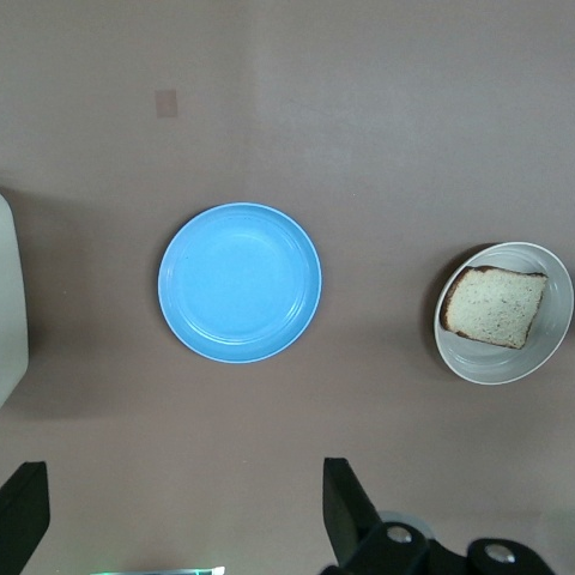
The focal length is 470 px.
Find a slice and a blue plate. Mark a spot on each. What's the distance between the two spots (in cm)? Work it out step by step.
Slice: pixel (492, 302), depth ≈ 61.4 cm
Blue plate: pixel (240, 276), depth ≈ 57.5 cm
Offset in the image plane ≈ 34.0 cm
Depth offset = 61.4 − 57.5 = 3.9 cm
Total distance = √(offset in the image plane² + depth offset²) = √(34.0² + 3.9²) = 34.2 cm
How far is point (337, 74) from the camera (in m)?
0.537
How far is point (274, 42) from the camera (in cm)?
52.0
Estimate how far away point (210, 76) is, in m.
0.521
